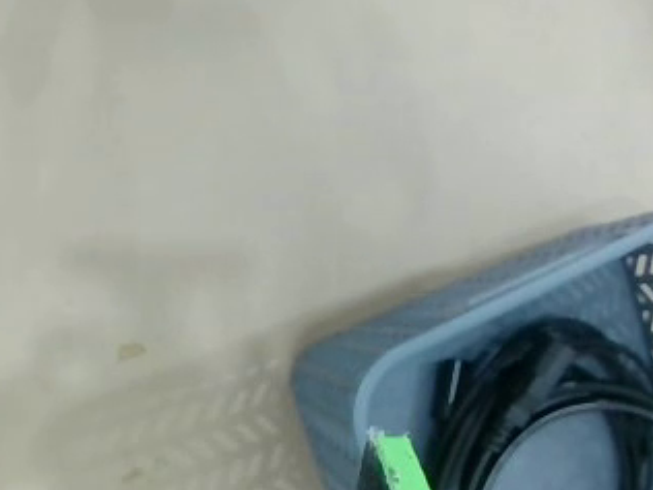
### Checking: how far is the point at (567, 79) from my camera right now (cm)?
From the viewpoint of this photo, the point at (567, 79) is 40.9 cm away.

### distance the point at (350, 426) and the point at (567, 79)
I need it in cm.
The real-world distance between the point at (350, 426) and the point at (567, 79) is approximately 25.8 cm.

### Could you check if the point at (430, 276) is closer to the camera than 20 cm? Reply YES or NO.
NO.

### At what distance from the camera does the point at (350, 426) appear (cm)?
The distance between the lens and the point at (350, 426) is 24.8 cm.

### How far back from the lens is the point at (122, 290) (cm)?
Along the camera's viewing axis, the point at (122, 290) is 33.5 cm out.

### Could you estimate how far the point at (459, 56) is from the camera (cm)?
Measured from the camera, the point at (459, 56) is 39.0 cm away.

